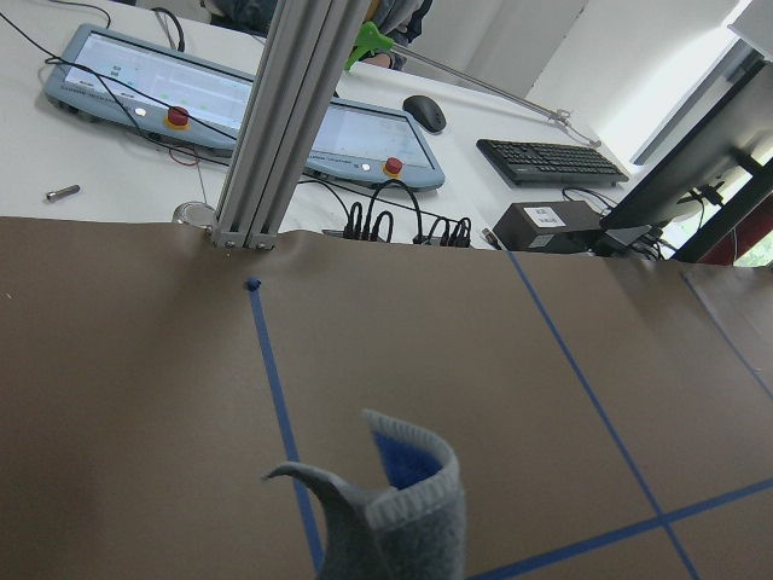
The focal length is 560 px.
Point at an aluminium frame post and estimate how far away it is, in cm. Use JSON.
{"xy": [312, 35], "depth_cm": 44.2}
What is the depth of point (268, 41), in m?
0.45
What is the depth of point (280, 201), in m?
0.57
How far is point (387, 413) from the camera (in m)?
0.55
